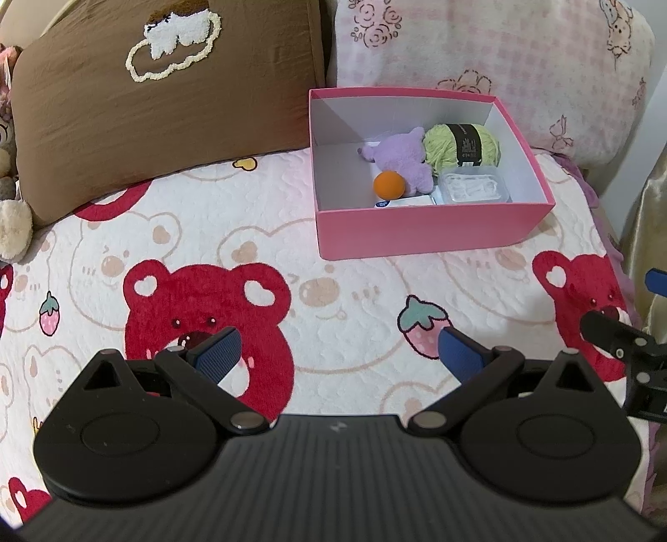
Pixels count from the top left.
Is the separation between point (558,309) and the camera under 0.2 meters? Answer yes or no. no
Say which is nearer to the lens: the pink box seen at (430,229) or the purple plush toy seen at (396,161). pink box
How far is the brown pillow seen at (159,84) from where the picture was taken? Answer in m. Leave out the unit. 0.324
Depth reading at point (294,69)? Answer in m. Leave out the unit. 0.350
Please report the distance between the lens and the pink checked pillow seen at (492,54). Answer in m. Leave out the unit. 0.336
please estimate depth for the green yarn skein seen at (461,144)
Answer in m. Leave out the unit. 0.387
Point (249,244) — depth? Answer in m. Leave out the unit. 0.398
